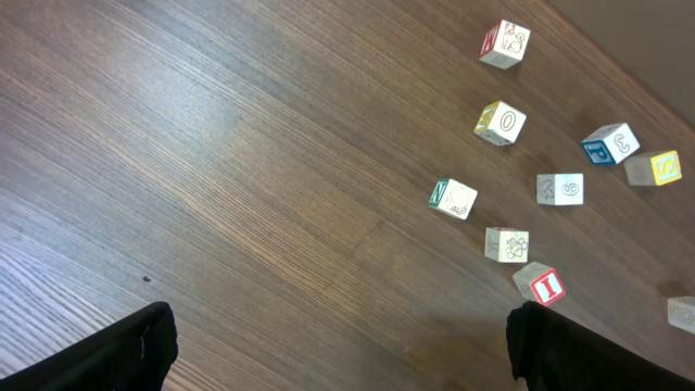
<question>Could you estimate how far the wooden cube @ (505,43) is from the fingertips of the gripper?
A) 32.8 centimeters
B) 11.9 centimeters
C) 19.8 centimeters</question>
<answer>A) 32.8 centimeters</answer>
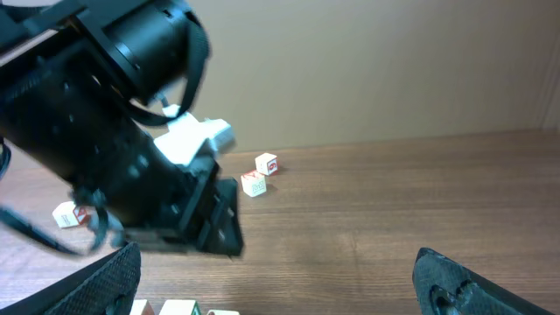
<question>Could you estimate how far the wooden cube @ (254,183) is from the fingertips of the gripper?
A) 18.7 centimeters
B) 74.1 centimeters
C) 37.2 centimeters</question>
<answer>C) 37.2 centimeters</answer>
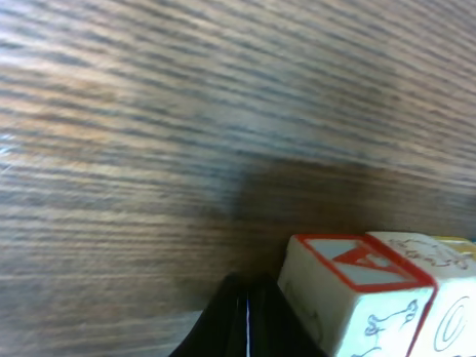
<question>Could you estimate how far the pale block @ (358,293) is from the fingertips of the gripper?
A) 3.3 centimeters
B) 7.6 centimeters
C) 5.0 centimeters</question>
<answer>A) 3.3 centimeters</answer>
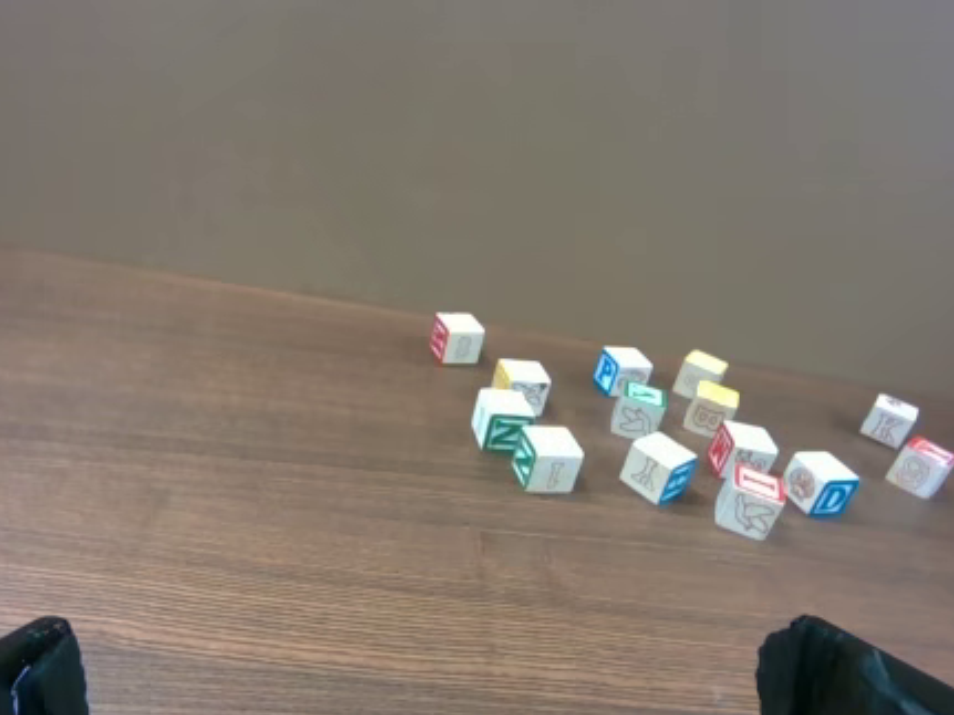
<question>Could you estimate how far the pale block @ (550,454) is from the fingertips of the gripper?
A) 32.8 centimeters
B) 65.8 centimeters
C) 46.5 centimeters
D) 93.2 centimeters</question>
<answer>A) 32.8 centimeters</answer>
